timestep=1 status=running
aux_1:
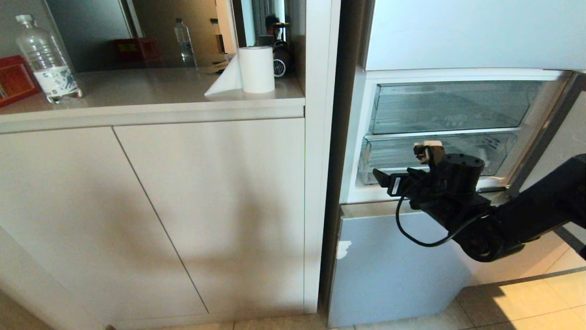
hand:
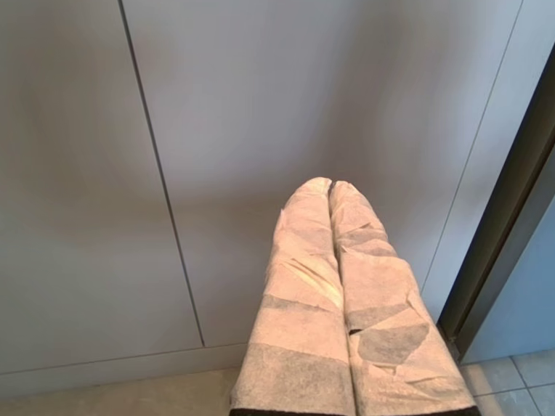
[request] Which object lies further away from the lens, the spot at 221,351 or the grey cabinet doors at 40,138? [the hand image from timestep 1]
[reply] The spot at 221,351 sits farther back.
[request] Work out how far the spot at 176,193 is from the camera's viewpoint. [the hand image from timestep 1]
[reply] Somewhere near 66.8 cm.
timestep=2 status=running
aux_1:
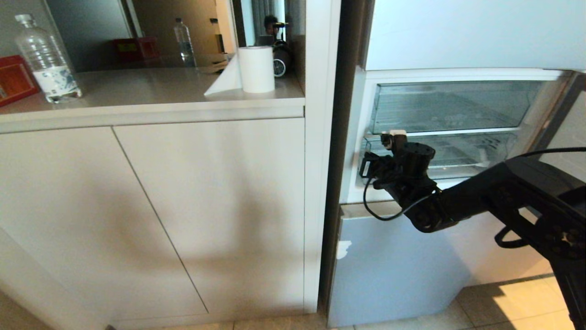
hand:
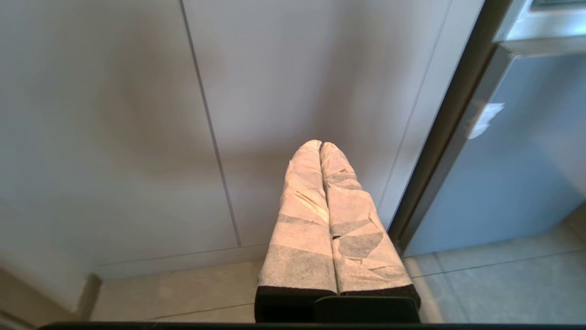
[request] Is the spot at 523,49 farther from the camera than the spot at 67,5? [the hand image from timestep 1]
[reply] yes
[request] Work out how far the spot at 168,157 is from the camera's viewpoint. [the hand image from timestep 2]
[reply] Maybe 65.2 cm.
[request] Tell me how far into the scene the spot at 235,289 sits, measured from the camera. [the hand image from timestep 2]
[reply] It's about 100.3 cm away.
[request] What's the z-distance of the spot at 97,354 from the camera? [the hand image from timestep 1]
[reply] 92.3 cm, roughly.
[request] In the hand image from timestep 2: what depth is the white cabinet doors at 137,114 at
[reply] 56.5 cm from the camera.
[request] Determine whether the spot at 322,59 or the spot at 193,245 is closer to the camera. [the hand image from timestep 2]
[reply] The spot at 322,59 is closer to the camera.
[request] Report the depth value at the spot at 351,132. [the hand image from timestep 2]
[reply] Somewhere near 69.7 cm.
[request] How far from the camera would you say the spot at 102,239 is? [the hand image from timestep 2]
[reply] That's 81.2 cm.
